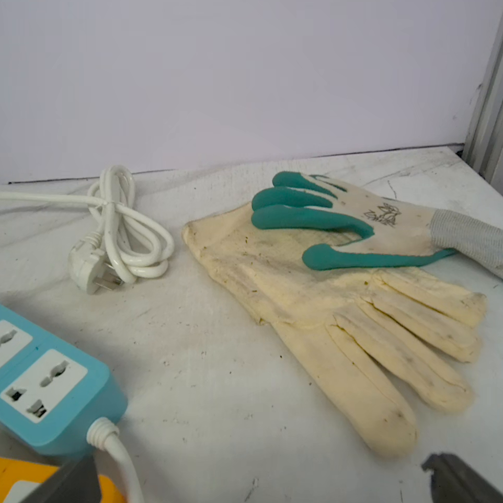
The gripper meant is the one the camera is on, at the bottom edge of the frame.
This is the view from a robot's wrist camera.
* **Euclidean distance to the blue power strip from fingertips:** 16.6 cm.
